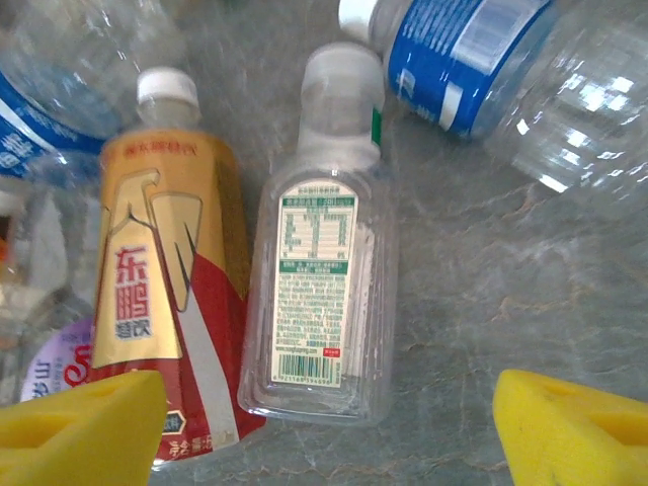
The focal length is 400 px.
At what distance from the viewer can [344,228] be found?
15.0cm

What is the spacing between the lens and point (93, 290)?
0.197 meters

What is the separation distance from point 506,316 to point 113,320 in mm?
172

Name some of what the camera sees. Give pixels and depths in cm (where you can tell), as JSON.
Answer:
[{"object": "clear white-labelled bottle", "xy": [319, 294]}, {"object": "blue-labelled bottle", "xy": [456, 61], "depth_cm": 15.6}, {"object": "red-and-gold bottle", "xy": [167, 294], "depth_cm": 15.5}]

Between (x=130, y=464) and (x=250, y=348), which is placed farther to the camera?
(x=250, y=348)

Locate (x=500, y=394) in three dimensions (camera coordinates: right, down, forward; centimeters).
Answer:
(4.0, 3.6, 9.1)

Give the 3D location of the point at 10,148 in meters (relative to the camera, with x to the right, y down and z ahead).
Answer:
(-0.168, -0.048, 0.207)

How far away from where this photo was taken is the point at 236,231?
189 millimetres

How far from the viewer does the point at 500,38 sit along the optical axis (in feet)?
0.485

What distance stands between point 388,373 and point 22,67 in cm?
22.8

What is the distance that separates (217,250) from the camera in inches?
6.74

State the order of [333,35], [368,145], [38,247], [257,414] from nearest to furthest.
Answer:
[257,414]
[368,145]
[38,247]
[333,35]

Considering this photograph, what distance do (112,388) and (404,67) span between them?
160mm

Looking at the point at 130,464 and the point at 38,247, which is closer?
the point at 130,464

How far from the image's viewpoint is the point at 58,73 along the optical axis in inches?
7.85

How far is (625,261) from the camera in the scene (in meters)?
0.180

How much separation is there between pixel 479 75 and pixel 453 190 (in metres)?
0.063

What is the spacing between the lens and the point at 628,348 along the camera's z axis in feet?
0.567
